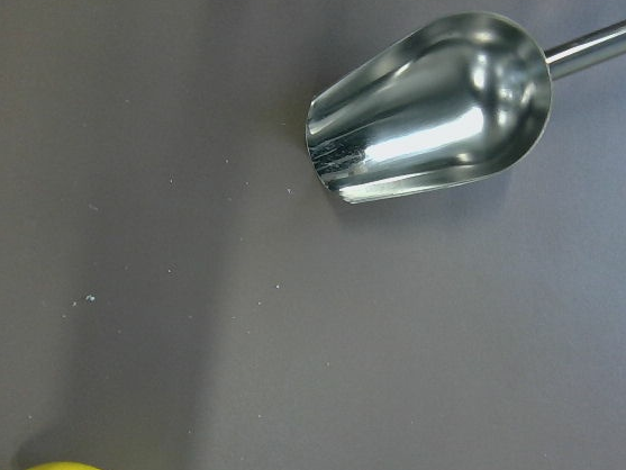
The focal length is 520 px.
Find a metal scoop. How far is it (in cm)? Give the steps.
Location: (429, 105)
Edge pixels: (471, 14), (535, 142)
Apparent span = √((535 − 471)² + (142 − 14)²) = 143 px
Physical span ≈ 8.5 cm
Depth = focal length × physical span ÷ apparent span = 520 × 8.5 ÷ 143 = 30.9 cm
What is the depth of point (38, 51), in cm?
32.5
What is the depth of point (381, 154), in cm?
32.6
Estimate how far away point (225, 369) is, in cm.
34.3
